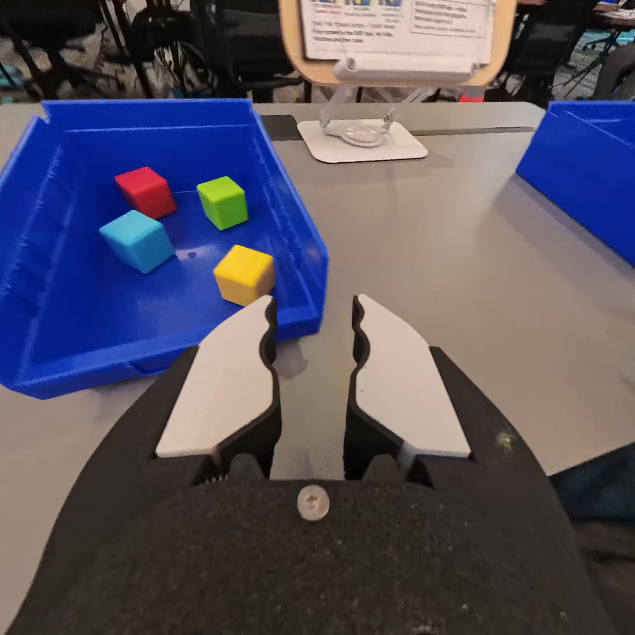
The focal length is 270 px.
[INFO] the blue bin located at (302, 240) depth from viewpoint: 21.3cm
[INFO] estimated 3D distance, the spot at (632, 461) to the spot at (11, 207): 67.1cm
[INFO] depth offset the spot at (632, 461) relative to the spot at (11, 207): 13.0cm
